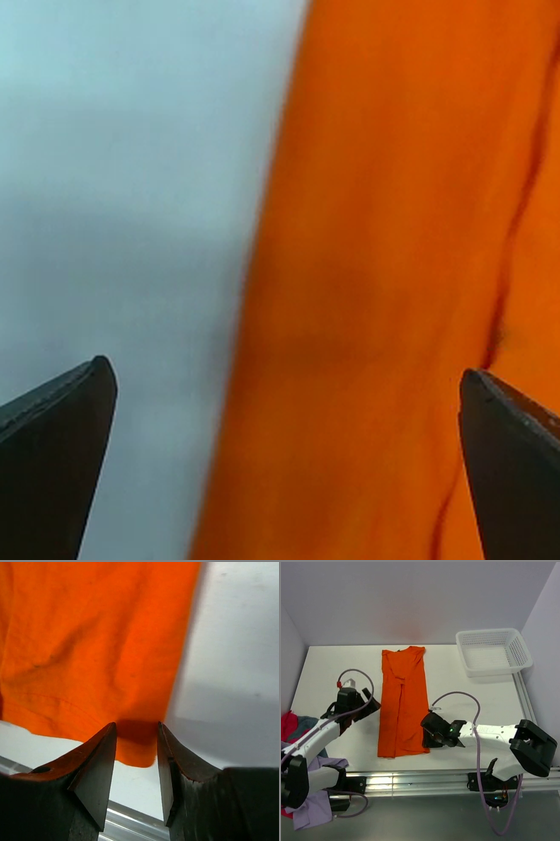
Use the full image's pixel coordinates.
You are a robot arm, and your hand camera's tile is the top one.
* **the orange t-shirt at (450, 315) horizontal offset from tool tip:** Right by 5.9 cm
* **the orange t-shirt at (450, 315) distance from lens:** 25.9 cm
